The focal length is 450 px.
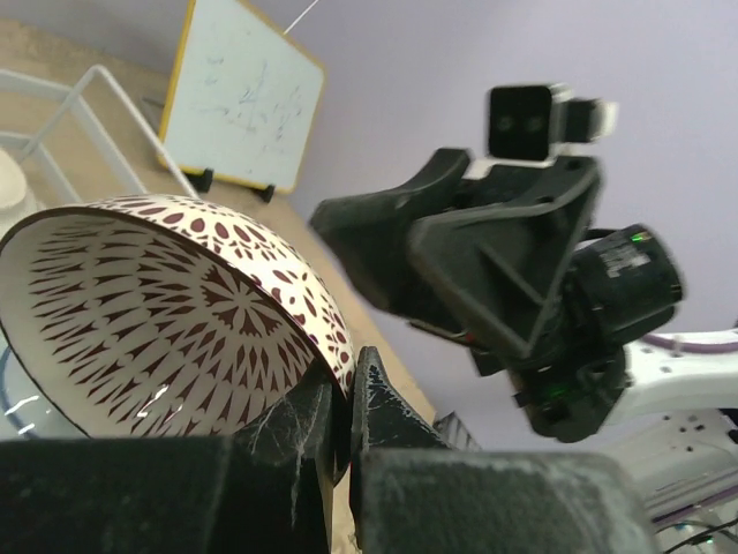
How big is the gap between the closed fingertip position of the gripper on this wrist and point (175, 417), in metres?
0.074

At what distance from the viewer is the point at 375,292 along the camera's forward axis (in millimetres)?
210

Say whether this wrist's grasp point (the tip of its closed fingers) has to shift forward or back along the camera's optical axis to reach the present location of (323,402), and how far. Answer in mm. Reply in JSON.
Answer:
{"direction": "back", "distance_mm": 52}

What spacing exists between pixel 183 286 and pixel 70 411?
5.4 centimetres

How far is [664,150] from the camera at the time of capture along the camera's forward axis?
2.095ft

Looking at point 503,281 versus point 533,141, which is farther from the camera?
point 533,141

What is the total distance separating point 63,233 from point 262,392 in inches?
3.35

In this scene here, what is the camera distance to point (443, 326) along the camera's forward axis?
21.5cm

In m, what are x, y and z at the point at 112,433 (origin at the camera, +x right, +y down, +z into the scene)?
(-0.092, 0.053, 0.156)

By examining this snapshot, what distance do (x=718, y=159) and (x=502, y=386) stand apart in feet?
1.527

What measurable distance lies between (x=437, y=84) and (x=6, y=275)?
71.4 cm

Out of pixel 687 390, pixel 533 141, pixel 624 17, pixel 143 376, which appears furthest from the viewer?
pixel 624 17

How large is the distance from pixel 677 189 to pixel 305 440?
73.8 cm

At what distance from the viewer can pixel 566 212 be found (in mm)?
199

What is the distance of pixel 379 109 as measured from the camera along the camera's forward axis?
0.761m

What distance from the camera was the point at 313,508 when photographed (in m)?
0.062

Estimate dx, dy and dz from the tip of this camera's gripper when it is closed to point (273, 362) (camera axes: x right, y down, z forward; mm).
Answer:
(-29, 6, 18)

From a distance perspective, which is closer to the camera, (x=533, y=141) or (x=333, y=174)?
(x=533, y=141)

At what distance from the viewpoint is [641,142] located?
0.647m

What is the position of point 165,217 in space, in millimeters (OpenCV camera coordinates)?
(-46, -14, 99)

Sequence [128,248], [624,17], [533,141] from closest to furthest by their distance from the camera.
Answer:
[128,248] < [533,141] < [624,17]

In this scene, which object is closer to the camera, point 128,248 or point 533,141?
point 128,248

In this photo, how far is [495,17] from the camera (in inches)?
27.08

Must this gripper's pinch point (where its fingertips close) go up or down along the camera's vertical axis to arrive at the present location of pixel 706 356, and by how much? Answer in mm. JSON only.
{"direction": "down", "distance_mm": 34}

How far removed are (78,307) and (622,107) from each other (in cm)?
73.0

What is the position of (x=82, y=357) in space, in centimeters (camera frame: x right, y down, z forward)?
(-9.9, 2.6, 15.0)

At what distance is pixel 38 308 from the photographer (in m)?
0.136
